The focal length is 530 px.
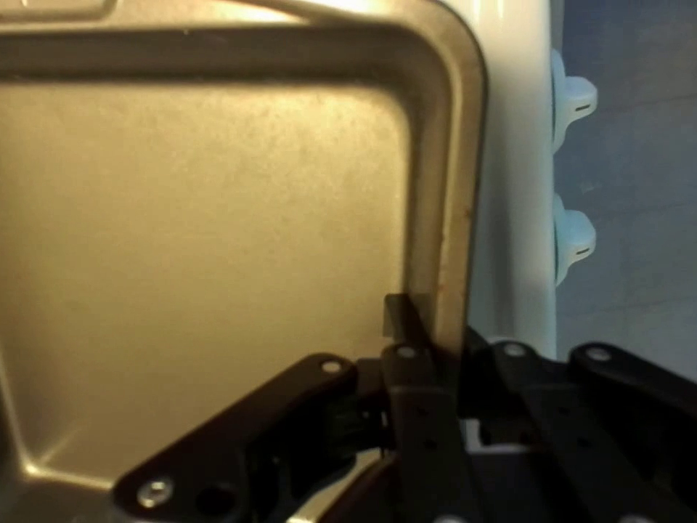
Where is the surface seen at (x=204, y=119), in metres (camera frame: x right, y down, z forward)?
(-0.051, -0.050, 0.187)

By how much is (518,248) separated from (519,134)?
49 millimetres

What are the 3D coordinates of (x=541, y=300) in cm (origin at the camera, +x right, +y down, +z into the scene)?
(8.7, 1.8, 24.4)

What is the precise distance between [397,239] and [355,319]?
0.036 meters

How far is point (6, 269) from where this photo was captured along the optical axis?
22.6 cm

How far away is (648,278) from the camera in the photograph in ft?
3.991

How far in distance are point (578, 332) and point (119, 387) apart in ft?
3.967

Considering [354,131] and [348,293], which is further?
[348,293]

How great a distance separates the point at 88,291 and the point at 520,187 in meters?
0.190

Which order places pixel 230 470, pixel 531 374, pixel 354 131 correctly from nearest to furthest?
1. pixel 230 470
2. pixel 531 374
3. pixel 354 131

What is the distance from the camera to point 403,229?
0.196m

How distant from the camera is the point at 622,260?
1204mm

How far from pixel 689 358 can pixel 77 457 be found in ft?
4.525

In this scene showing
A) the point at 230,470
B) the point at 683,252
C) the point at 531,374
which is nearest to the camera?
the point at 230,470

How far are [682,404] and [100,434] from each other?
0.239 metres

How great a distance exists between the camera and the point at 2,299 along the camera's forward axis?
0.759 ft

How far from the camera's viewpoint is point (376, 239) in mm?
198

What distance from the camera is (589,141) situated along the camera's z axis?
1121 mm

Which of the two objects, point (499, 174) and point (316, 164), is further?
point (499, 174)

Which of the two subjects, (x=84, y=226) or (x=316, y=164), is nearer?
(x=316, y=164)

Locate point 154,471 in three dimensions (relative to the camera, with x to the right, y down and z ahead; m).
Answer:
(-0.032, 0.035, 0.087)

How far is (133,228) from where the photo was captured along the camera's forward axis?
0.693ft

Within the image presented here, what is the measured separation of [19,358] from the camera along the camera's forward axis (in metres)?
0.241
